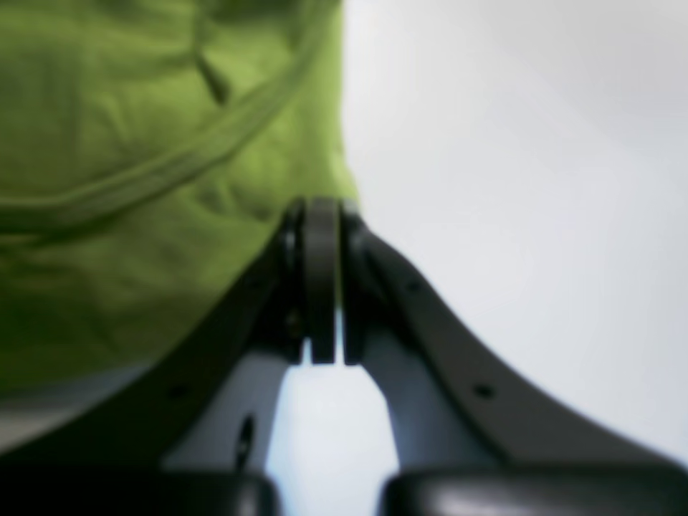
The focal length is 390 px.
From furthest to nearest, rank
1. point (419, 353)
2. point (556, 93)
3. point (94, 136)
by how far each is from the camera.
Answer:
point (556, 93)
point (94, 136)
point (419, 353)

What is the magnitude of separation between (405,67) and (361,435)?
17.1 cm

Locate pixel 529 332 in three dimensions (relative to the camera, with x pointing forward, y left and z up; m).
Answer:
(0.205, -0.096, -0.039)

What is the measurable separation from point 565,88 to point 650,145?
6.3 centimetres

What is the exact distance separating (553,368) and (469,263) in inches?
2.98

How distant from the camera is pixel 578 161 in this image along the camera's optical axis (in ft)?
0.69

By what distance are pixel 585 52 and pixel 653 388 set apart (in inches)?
7.49

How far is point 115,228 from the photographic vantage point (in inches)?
5.75

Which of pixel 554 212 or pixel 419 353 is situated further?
pixel 554 212

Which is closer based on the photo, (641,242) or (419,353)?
(419,353)

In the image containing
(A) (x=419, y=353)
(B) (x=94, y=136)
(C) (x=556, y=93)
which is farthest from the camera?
(C) (x=556, y=93)

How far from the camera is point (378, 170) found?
0.592 ft

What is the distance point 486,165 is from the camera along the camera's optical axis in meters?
0.20

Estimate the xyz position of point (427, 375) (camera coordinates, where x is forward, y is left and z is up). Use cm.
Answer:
(6.3, -1.3, -1.9)

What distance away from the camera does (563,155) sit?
206 millimetres

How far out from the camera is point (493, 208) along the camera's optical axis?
0.20 metres

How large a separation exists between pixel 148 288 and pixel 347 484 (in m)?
0.13

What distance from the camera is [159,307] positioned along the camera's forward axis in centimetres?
14.8

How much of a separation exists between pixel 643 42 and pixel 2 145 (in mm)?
311

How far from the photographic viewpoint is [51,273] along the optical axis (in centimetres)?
14.4

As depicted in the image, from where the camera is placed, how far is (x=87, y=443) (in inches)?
1.80

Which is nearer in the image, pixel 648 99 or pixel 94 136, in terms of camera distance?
pixel 94 136

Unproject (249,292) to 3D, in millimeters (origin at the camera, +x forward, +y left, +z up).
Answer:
(82, 20, -7)
